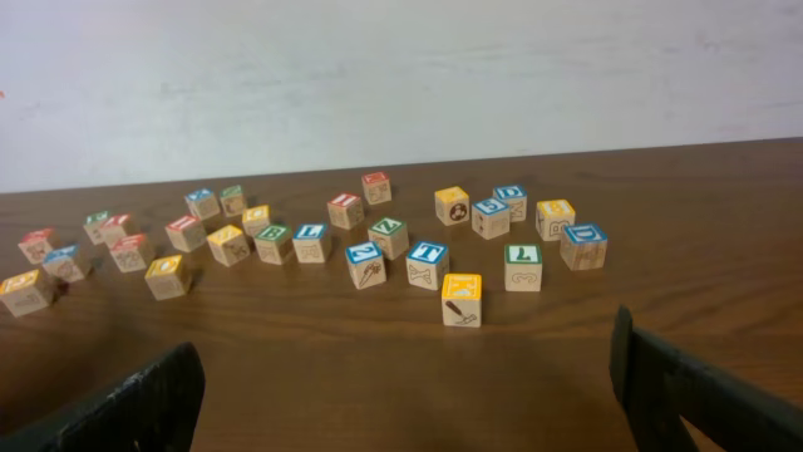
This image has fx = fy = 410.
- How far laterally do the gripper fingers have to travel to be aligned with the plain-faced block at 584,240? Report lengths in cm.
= 16.1 right
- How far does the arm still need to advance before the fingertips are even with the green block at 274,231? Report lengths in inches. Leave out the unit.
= 12.4
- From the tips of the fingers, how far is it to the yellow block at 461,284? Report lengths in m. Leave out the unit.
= 0.235
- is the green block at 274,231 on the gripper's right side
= No
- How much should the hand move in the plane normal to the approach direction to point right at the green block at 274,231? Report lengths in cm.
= 13.2 left, 11.4 down
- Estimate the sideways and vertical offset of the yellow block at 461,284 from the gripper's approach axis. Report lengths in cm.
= 4.9 right, 10.7 down
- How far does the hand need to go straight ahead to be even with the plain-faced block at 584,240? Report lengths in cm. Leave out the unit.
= 24.6
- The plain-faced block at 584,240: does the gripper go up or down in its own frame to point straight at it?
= down
